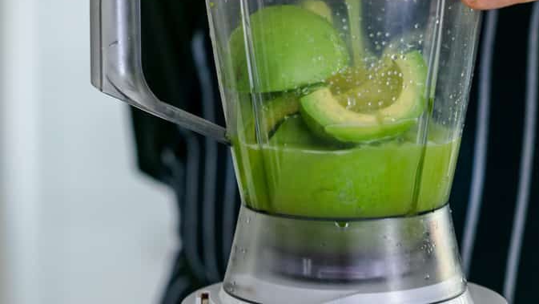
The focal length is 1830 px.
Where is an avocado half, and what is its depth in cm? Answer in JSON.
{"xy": [373, 121], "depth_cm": 86.3}
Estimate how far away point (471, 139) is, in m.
1.20
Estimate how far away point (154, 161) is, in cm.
129.8
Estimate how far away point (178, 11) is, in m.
1.27
